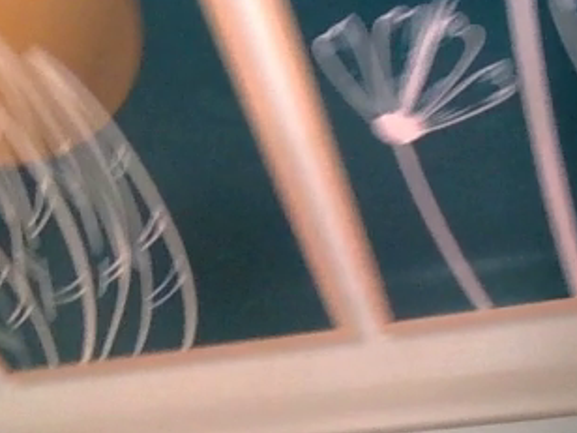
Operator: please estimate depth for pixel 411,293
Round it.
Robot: ~0.54 metres
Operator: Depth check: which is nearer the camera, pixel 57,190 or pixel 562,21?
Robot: Pixel 562,21
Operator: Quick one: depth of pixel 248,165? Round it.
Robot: ~0.50 metres
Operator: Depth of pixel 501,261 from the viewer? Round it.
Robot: ~0.51 metres
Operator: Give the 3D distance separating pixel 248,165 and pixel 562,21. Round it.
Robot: ~0.21 metres
